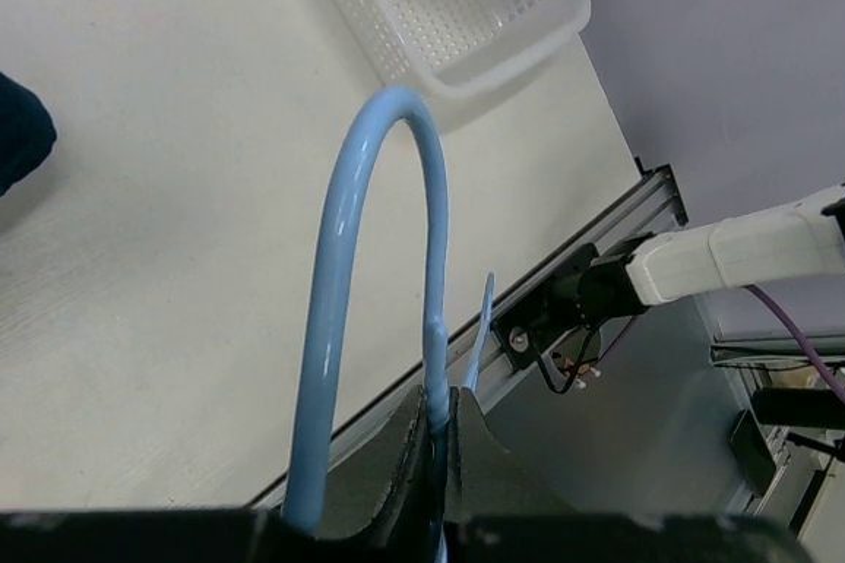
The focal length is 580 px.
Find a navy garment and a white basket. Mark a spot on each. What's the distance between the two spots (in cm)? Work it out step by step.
Navy garment: pixel (27, 132), depth: about 32.7 cm
White basket: pixel (453, 37), depth: about 63.8 cm
Gap in the image plane: about 32.2 cm
Depth gap = 63.8 - 32.7 = 31.1 cm
Distance = sqrt(gap in the image plane^2 + depth gap^2) = sqrt(32.2^2 + 31.1^2) = 44.8 cm
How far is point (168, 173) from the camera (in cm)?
46.6
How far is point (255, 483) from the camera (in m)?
0.492
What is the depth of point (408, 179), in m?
0.600
